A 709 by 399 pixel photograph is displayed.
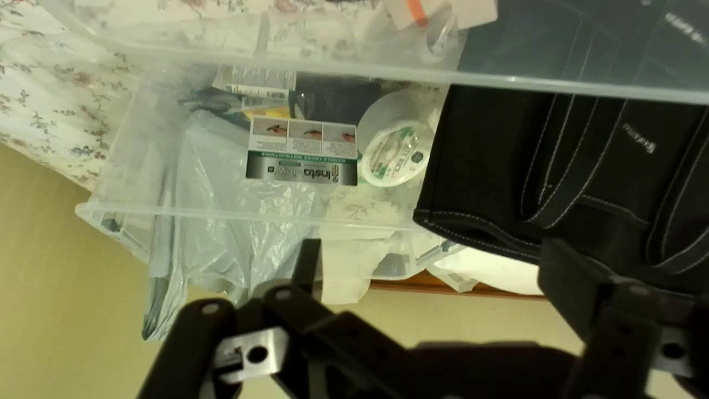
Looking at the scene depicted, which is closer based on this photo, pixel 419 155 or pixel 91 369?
pixel 419 155

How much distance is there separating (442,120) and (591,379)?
0.391 meters

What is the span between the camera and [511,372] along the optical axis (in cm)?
8.7

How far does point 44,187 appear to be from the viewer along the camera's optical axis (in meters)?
1.060

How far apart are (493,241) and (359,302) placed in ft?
3.117

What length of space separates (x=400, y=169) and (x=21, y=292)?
103.8cm

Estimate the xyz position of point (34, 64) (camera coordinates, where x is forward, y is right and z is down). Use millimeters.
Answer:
(646, -512, -220)

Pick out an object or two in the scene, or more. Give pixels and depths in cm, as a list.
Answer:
- InstaView carton [302, 150]: 55.5 cm

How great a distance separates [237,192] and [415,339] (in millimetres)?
874

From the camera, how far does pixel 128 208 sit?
0.499 meters

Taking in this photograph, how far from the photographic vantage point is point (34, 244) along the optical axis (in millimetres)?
1059

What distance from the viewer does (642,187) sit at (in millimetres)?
521

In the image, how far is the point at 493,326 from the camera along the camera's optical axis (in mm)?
1354

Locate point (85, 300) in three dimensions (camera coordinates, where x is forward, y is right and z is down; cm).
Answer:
(126.8, -84.8, 30.6)

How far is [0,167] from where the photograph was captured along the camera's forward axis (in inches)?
36.62

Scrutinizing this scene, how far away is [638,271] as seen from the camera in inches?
20.85

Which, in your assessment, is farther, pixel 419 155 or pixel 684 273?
pixel 419 155

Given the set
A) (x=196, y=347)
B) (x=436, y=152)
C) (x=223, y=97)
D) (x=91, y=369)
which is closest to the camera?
(x=196, y=347)
